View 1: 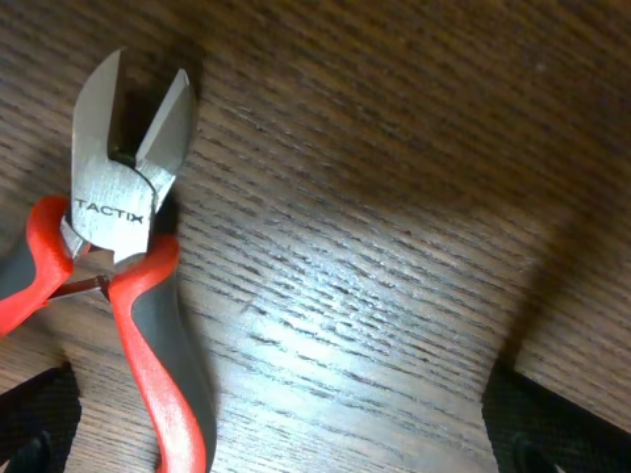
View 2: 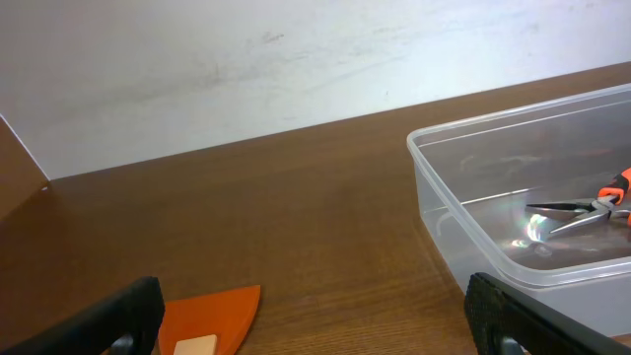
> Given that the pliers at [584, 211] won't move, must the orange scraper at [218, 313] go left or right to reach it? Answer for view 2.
right
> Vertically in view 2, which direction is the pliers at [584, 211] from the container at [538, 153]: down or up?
down
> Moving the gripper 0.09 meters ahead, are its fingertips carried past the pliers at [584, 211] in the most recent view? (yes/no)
no
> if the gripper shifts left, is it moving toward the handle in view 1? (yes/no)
yes
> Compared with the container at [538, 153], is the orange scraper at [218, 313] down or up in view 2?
down
